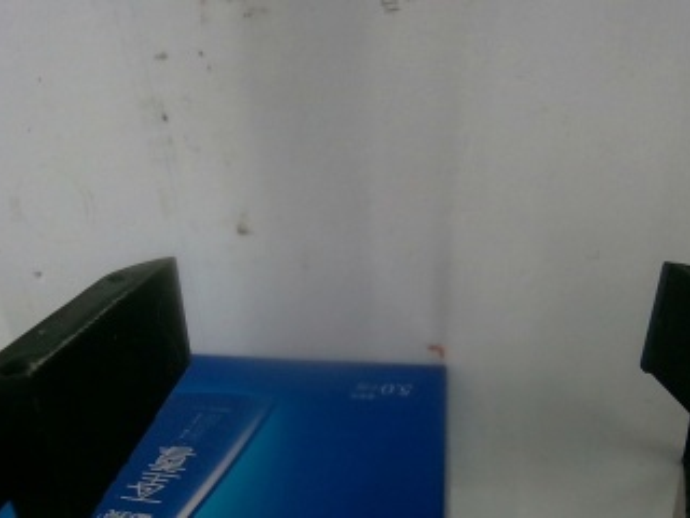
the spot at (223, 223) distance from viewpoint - 28.2 cm
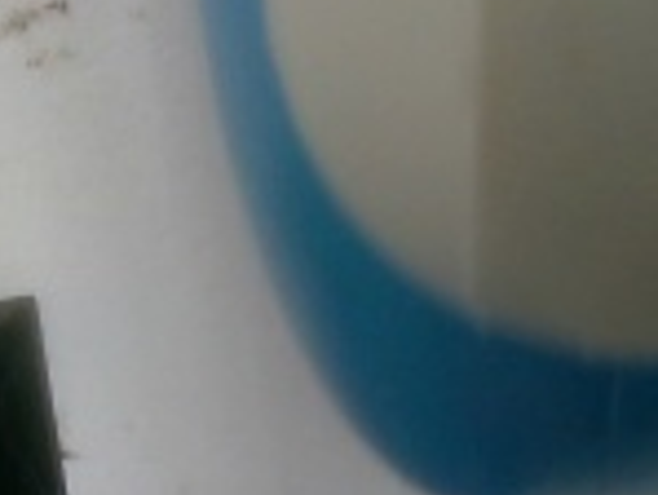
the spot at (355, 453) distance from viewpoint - 28.1 cm
